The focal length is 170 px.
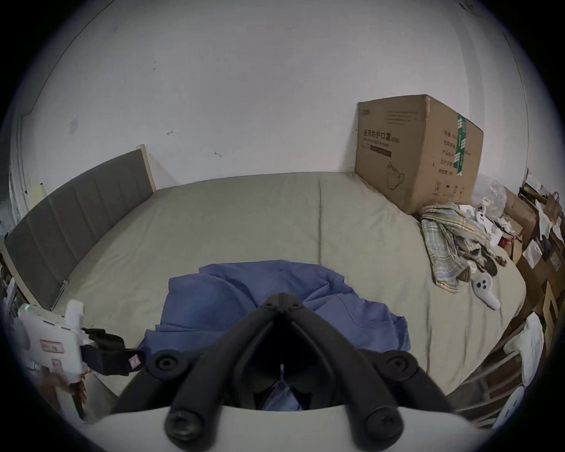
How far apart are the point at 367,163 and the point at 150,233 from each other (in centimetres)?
115.4

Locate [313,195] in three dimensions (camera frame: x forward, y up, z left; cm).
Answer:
(71.9, 13.5, -13.7)

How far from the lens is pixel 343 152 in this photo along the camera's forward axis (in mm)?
1000

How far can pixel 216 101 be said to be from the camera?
0.783m

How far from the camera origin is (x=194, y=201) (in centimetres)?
74.4

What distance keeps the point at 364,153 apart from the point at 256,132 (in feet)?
2.221

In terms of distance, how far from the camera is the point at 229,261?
398mm

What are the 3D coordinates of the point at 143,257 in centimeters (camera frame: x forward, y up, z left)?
(40.9, -9.8, 44.6)

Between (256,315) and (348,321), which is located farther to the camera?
(348,321)

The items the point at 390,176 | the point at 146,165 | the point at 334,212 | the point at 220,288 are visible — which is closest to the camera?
the point at 220,288

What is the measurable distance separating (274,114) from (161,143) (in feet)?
2.624

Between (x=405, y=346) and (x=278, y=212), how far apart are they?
53.2cm

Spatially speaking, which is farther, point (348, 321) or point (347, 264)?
point (347, 264)

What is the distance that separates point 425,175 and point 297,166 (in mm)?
757

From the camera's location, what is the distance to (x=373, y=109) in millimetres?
681

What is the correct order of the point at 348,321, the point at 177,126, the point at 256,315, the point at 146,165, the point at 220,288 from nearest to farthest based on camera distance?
the point at 256,315, the point at 348,321, the point at 220,288, the point at 177,126, the point at 146,165

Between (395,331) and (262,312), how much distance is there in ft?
0.949

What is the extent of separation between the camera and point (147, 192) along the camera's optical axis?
0.932 m

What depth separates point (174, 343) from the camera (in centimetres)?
20.2

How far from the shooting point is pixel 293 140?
0.956m

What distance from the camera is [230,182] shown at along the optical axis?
0.954m

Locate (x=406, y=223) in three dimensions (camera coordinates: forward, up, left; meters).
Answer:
(0.507, 0.010, -0.458)

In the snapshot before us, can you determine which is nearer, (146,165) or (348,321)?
(348,321)
